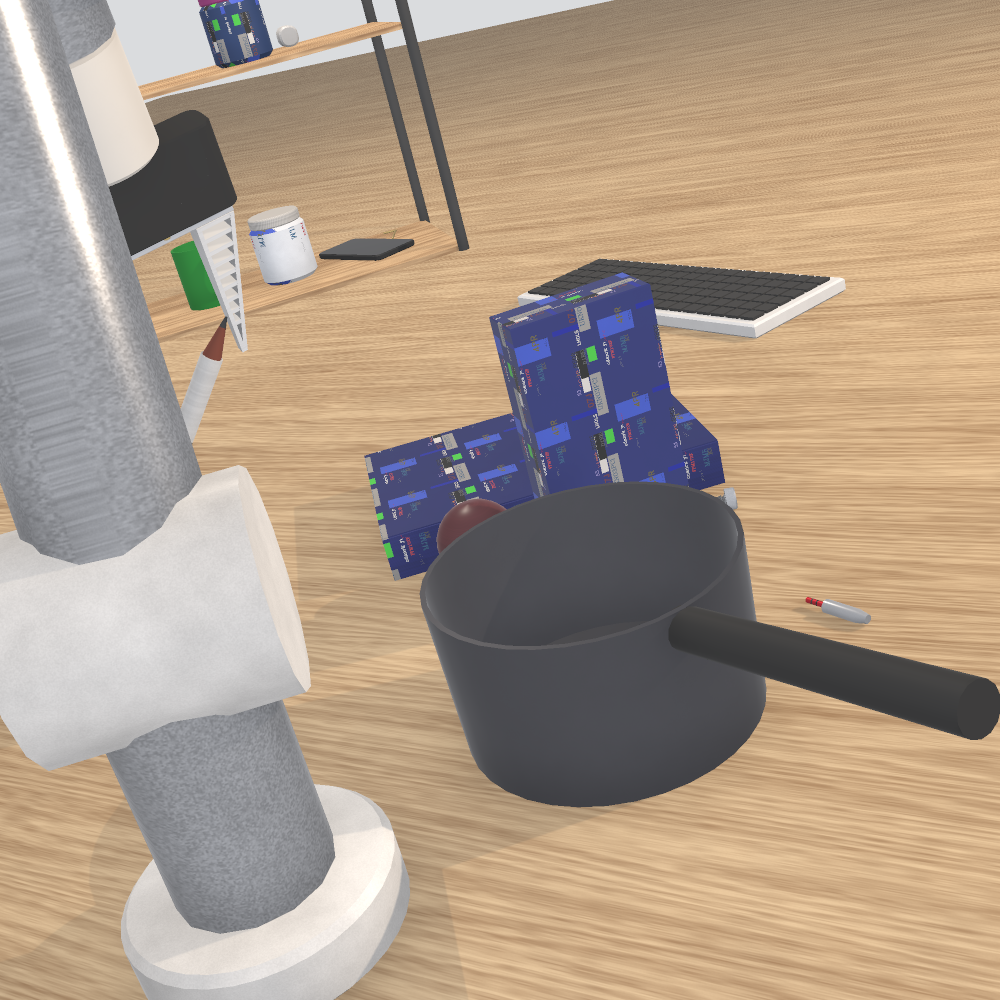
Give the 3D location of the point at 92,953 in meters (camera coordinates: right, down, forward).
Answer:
(-0.197, 0.219, 0.602)

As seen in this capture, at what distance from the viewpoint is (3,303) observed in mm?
459

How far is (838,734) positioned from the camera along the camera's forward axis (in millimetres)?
617

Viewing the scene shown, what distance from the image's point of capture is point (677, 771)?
0.61 meters

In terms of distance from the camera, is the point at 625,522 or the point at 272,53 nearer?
the point at 625,522

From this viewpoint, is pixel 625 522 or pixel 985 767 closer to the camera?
pixel 985 767

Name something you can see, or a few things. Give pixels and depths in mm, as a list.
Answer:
- box (590, 387): 739 mm
- marker (203, 381): 849 mm

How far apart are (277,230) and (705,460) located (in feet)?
3.41

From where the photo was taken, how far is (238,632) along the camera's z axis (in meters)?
0.47

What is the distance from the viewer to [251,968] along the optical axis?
1.698 ft

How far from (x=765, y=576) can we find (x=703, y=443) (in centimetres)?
14.7

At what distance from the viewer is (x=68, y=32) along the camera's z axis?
651 millimetres

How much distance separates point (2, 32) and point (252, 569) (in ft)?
0.71

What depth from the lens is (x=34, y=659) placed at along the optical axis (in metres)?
0.47

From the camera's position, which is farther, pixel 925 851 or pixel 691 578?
pixel 691 578

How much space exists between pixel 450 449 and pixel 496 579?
285 millimetres

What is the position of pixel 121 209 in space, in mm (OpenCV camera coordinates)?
(-226, -173, 743)

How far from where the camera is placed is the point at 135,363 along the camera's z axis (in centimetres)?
48.1
